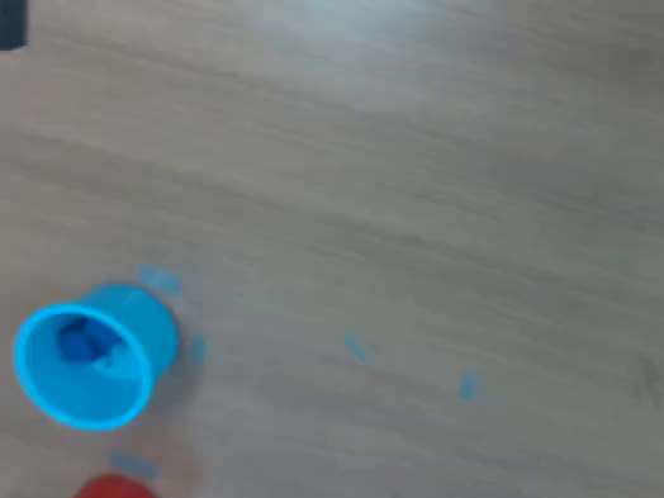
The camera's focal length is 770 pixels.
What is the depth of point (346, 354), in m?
0.605
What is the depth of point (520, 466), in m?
0.623
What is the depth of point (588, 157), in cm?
52.8
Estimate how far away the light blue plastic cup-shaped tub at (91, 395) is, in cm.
55.4
